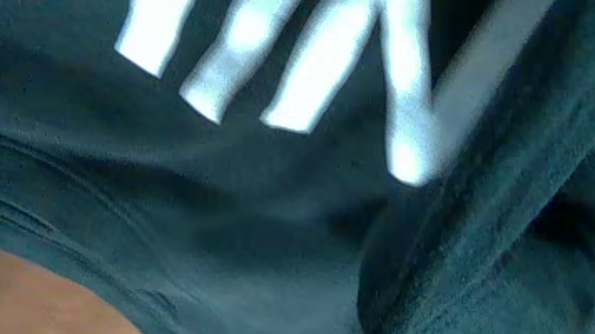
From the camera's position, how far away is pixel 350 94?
17.5 centimetres

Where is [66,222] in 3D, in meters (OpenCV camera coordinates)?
(-0.089, 0.022, 0.230)

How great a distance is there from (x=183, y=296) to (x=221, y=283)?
0.023 m

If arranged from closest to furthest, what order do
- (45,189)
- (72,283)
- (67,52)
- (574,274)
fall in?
1. (574,274)
2. (67,52)
3. (45,189)
4. (72,283)

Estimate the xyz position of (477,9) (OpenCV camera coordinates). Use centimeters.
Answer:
(5.2, -4.6, 15.3)

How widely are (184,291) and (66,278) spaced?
2.22 inches

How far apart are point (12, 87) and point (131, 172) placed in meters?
0.049

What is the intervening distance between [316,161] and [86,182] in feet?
0.304

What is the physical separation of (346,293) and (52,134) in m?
0.121

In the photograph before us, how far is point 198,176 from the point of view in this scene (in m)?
0.207

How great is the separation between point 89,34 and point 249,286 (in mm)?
105

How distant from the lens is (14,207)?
0.234 metres

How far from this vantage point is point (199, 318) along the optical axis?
0.771ft

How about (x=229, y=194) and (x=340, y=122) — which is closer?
(x=340, y=122)

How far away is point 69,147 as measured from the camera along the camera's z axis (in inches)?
8.49

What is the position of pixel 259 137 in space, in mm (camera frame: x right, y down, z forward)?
(-12, -10, 192)

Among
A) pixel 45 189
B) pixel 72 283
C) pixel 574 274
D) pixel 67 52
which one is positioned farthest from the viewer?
pixel 72 283

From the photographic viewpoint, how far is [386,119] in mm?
175

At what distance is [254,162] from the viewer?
197 mm

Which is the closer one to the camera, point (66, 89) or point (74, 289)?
point (66, 89)

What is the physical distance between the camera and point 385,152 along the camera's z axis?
18.0cm

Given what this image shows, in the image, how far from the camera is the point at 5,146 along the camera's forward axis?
22.4 centimetres

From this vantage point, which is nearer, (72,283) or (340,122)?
(340,122)
